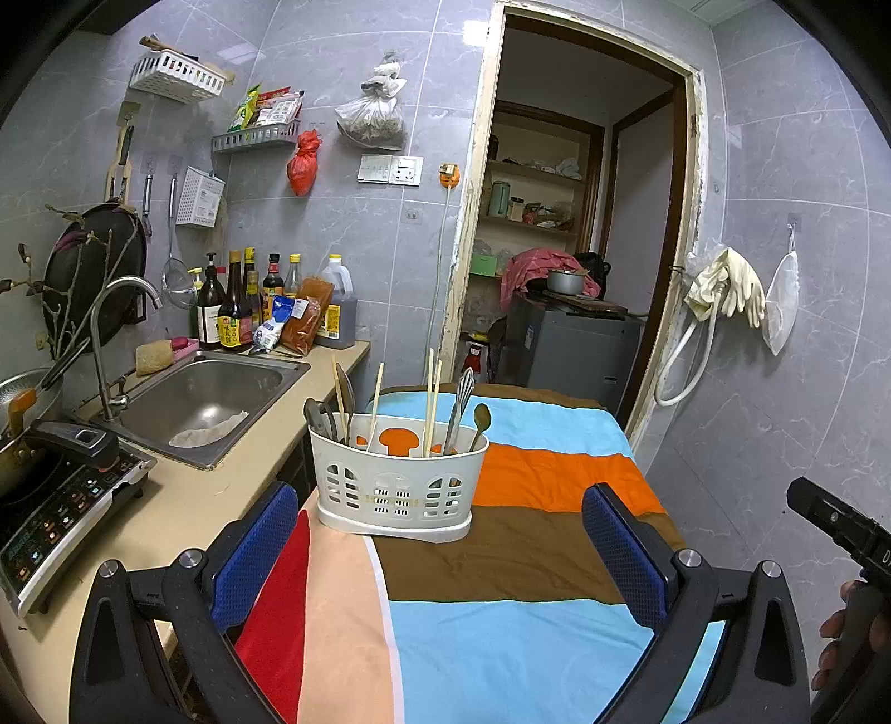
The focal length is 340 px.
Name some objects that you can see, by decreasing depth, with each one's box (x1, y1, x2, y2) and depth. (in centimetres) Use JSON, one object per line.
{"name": "stainless steel sink", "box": [90, 351, 310, 469], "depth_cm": 73.7}
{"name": "white rubber glove", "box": [685, 252, 728, 321], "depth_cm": 73.0}
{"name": "red plastic bag", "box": [286, 129, 322, 196], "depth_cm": 72.0}
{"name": "white plastic utensil basket", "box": [175, 166, 225, 228], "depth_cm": 62.5}
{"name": "metal spoon", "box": [442, 368, 475, 456], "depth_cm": 37.3}
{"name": "metal spoon", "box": [336, 363, 355, 447], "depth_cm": 36.7}
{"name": "metal spoon", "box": [468, 403, 491, 452], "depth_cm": 35.7}
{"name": "white plastic utensil basket", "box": [310, 414, 488, 542], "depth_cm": 33.9}

